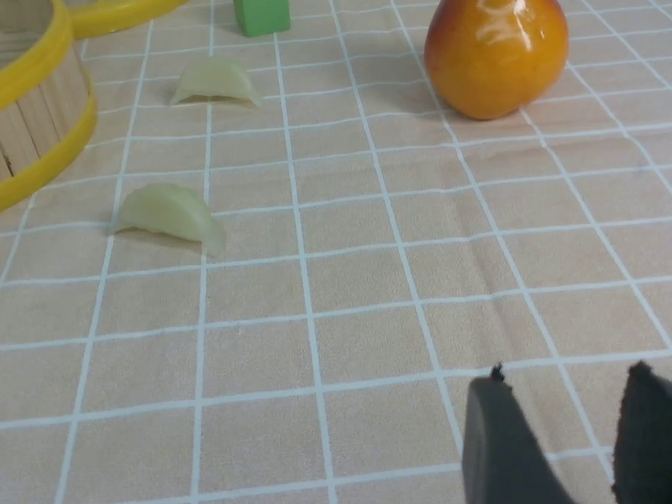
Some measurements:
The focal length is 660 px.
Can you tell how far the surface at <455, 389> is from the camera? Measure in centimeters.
26.2 centimeters
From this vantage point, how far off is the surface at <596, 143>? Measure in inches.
15.0 inches
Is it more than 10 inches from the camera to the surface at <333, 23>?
Yes
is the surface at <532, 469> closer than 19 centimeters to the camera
Yes
